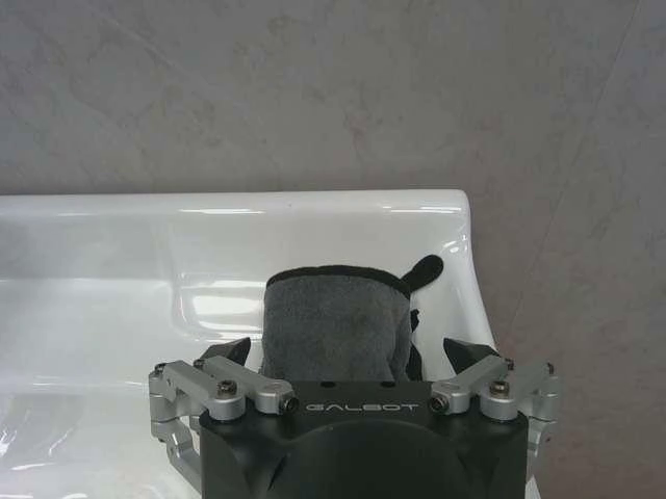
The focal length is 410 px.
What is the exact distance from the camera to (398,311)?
0.751 ft

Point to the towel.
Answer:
(333, 316)
